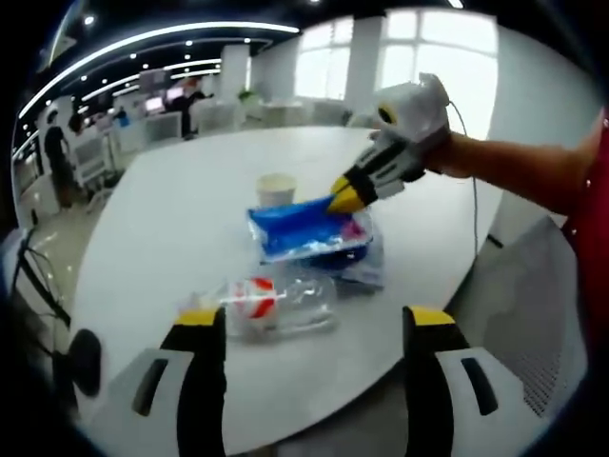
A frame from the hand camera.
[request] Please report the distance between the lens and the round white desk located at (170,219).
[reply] approximately 341 mm
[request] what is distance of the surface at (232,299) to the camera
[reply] approximately 174 mm
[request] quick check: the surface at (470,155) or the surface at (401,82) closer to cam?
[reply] the surface at (470,155)
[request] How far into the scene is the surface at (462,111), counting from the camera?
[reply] approximately 1565 mm
